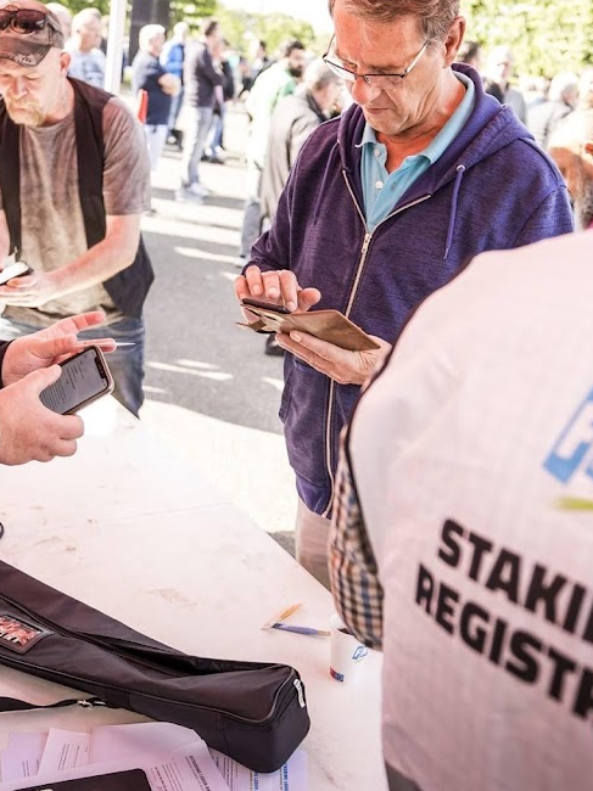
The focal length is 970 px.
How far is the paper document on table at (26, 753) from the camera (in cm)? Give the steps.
Endpoints: (18, 731), (18, 780)
Actual size ≈ 6.9 cm
Apparent size = 780 - 731 = 49 px
Distance = focal length · actual size / apparent size = 970 · 6.9 / 49 = 136.6 cm
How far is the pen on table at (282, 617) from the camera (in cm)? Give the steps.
Endpoints: (263, 629), (301, 603)
Actual size ≈ 8.5 cm
Apparent size = √((301 - 263)² + (629 - 603)²) = 46 px
Distance = focal length · actual size / apparent size = 970 · 8.5 / 46 = 179.2 cm
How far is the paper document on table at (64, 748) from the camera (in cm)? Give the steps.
Endpoints: (42, 751), (89, 751)
Actual size ≈ 6.8 cm
Apparent size = 89 - 42 = 47 px
Distance = focal length · actual size / apparent size = 970 · 6.8 / 47 = 140.3 cm
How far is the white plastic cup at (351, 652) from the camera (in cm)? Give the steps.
Endpoints: (338, 616), (337, 680)
Actual size ≈ 10.5 cm
Apparent size = √((338 - 337)² + (680 - 616)²) = 64 px
Distance = focal length · actual size / apparent size = 970 · 10.5 / 64 = 159.1 cm
